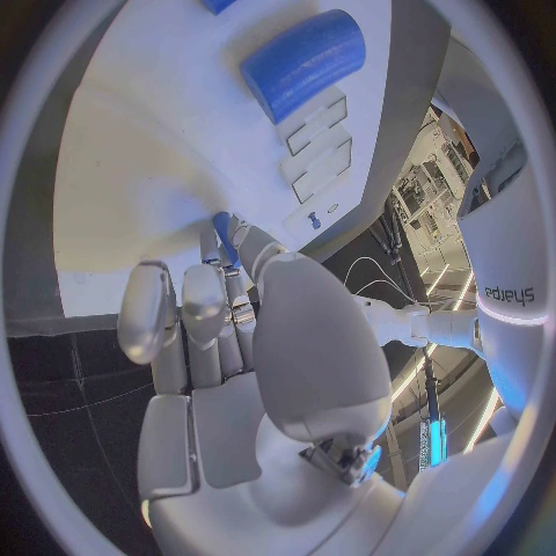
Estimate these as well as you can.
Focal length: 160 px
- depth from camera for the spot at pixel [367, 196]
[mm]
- around 311 mm
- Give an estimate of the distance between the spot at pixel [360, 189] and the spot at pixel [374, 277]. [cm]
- around 56.1 cm
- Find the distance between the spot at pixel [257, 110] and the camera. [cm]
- around 7.8 cm
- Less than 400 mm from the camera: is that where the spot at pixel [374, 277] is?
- no
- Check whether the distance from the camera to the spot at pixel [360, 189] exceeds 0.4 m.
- no
